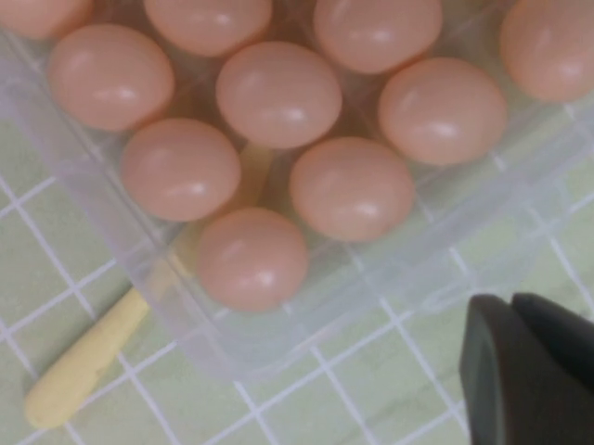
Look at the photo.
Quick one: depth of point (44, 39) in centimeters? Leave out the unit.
24
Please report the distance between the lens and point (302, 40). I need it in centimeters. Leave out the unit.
26
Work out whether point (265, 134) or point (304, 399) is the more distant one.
point (304, 399)
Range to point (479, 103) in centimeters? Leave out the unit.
23
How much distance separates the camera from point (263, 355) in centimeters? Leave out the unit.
24
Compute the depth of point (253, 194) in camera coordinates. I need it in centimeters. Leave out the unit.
26
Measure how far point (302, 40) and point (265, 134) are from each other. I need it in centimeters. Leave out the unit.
6
